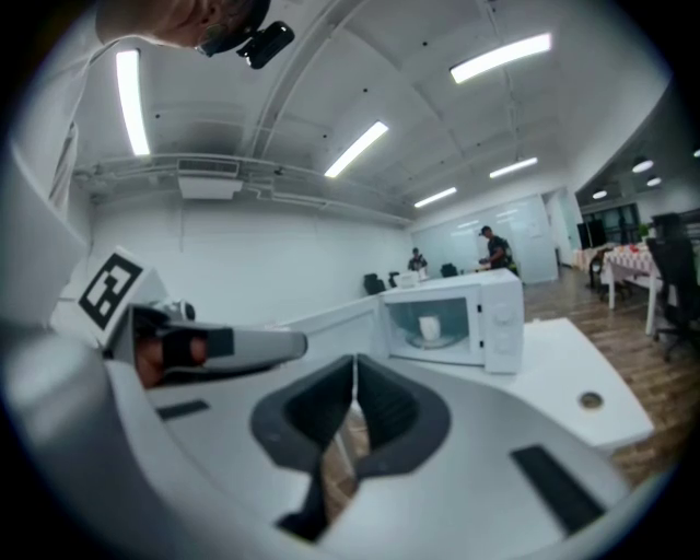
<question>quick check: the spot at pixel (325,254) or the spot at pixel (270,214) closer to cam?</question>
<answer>spot at pixel (270,214)</answer>
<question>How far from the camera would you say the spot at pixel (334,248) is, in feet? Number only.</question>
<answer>13</answer>
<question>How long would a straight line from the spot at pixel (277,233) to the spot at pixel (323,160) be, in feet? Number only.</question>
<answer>6</answer>
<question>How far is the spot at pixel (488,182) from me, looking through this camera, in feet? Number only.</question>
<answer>12</answer>
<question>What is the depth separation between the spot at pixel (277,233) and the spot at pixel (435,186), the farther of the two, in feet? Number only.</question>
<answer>5</answer>
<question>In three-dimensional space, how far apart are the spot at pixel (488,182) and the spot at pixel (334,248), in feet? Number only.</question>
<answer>16</answer>
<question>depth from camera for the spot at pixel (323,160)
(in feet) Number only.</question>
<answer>10</answer>
